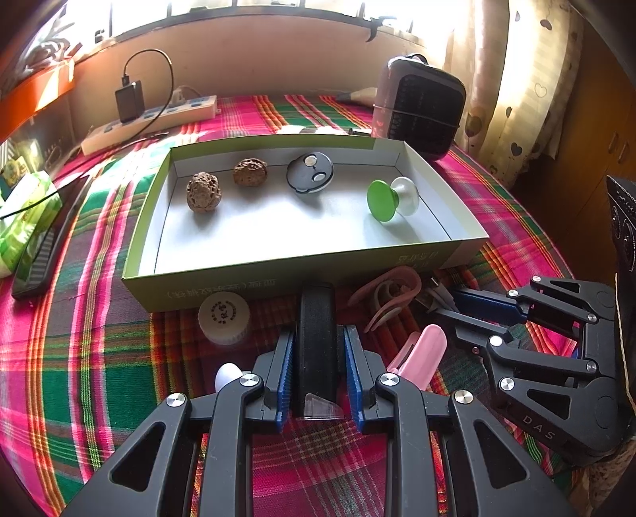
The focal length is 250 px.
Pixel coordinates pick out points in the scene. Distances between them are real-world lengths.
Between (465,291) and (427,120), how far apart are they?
220mm

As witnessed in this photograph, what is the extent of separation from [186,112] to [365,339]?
0.386 metres

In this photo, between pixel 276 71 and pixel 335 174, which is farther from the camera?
pixel 276 71

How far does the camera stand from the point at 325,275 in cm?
13.5

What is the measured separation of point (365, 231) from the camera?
0.184 m

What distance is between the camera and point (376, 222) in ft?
0.629

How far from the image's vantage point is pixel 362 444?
3.87 inches

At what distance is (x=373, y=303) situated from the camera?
135 millimetres

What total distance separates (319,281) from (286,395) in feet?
0.205

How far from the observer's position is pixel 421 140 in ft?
0.844

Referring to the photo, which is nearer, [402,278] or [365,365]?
[365,365]

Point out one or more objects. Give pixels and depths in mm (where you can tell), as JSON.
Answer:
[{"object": "green-and-white plastic spool", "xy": [391, 198], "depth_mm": 172}, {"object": "black charger", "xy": [130, 101]}, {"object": "narrow black rectangular block", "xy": [316, 338], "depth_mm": 101}]

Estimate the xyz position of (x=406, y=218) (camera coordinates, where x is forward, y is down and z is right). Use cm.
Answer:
(20.2, -4.5, 7.8)

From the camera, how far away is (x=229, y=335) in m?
0.106

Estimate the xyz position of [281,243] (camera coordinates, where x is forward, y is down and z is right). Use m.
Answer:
(0.166, -0.018, -0.025)

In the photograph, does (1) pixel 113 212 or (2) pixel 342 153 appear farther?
(2) pixel 342 153

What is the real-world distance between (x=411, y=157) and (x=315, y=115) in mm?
203

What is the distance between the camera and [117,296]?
0.123 m
